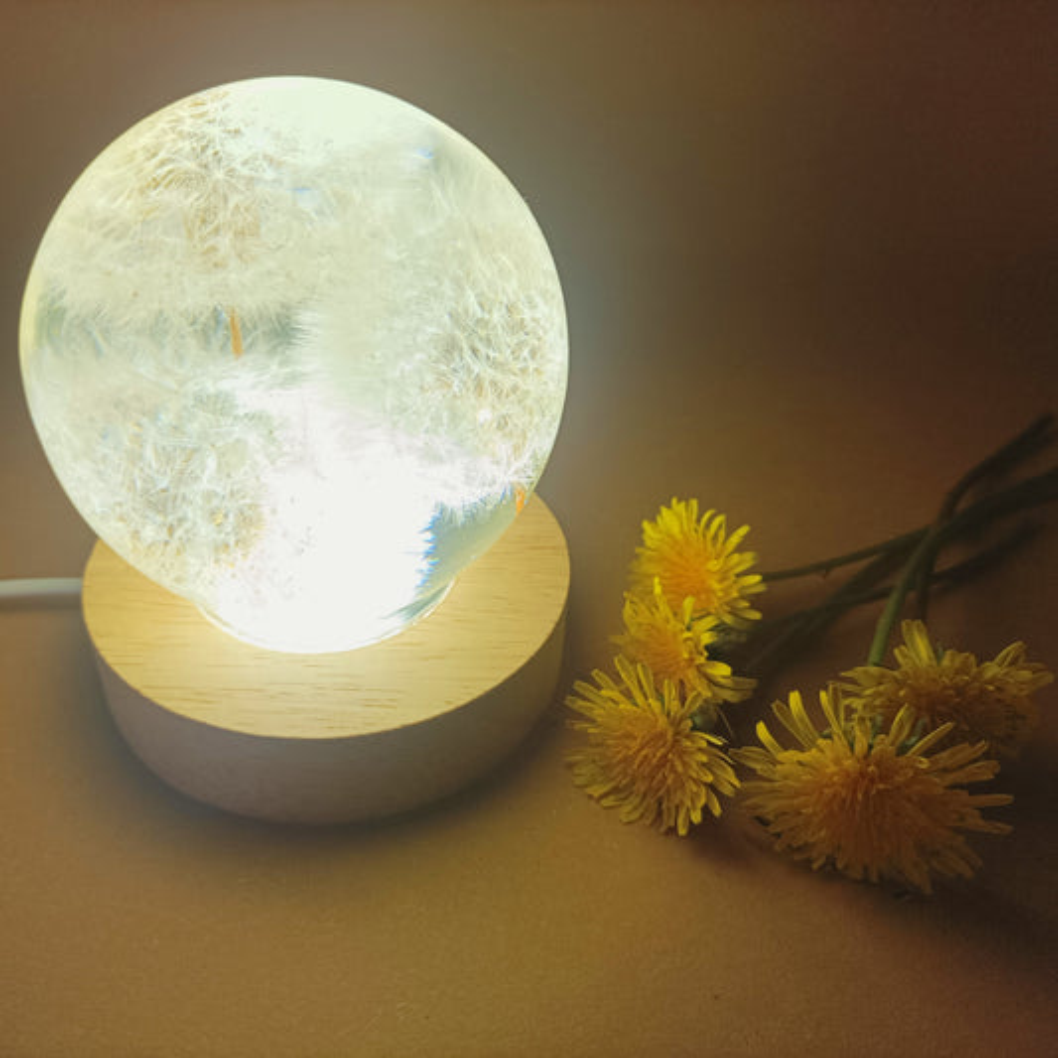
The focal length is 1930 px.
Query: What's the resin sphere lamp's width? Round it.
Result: It measures about 7 centimeters.
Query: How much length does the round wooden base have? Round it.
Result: My estimate is 7 centimeters.
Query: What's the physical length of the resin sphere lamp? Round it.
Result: It comes to about 11 centimeters.
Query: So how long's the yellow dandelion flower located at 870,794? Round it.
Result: 4 centimeters end to end.
